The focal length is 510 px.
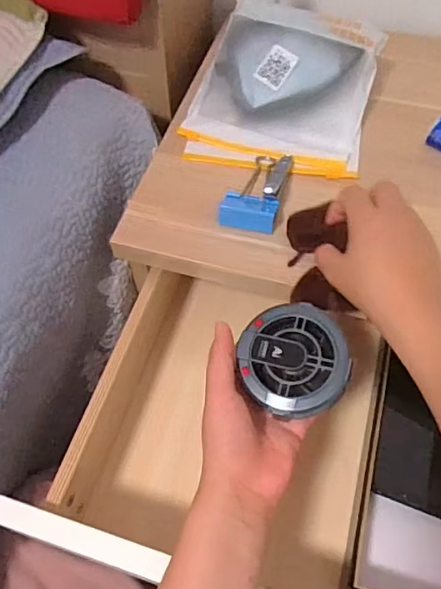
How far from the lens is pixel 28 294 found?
16.82 inches

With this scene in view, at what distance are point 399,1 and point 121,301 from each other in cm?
50.5

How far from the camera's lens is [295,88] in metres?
0.524

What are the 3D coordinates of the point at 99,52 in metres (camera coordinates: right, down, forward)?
(-0.136, -0.272, 0.573)

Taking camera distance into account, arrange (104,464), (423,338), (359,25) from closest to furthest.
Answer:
(423,338), (104,464), (359,25)

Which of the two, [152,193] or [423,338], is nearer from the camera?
[423,338]

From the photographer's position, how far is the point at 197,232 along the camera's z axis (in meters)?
0.470

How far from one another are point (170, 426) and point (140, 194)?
0.230m

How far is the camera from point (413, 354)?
33.6 cm

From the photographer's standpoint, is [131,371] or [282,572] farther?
[131,371]

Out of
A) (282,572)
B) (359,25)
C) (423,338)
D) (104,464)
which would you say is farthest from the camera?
(359,25)

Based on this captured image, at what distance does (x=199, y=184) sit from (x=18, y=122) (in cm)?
18.7

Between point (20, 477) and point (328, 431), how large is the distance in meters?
0.285

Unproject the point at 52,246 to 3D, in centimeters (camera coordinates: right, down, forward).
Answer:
(-15.0, -4.3, 45.1)

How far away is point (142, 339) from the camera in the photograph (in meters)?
0.496

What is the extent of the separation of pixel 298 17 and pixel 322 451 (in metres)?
0.427

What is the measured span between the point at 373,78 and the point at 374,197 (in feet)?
0.604

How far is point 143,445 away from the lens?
19.14 inches

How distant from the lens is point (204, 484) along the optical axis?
336 mm

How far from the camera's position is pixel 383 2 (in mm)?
650

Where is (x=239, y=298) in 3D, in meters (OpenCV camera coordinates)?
(0.021, 0.004, 0.554)

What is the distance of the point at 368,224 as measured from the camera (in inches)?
15.27
